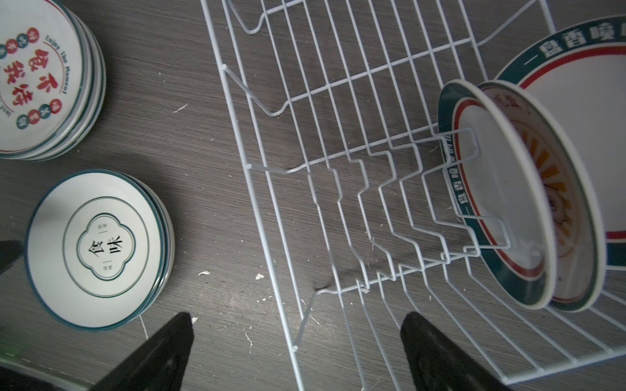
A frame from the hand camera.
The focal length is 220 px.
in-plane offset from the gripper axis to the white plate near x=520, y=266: right: 6.6in; down: 1.3in
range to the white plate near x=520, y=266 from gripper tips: 7.3in
